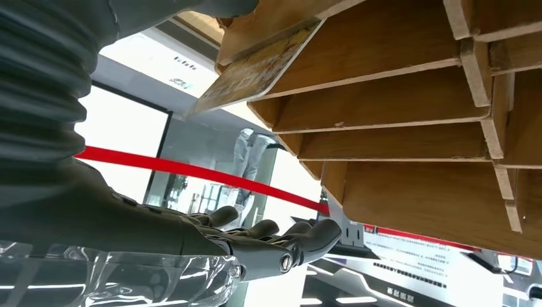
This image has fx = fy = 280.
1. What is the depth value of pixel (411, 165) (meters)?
About 0.173 m
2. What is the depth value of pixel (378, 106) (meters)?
About 0.117 m
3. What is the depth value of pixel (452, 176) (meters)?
About 0.154 m
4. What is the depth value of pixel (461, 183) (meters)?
About 0.149 m
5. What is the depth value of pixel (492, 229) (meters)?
About 0.133 m
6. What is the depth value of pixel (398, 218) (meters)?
About 0.167 m
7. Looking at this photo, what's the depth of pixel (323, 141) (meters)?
About 0.163 m
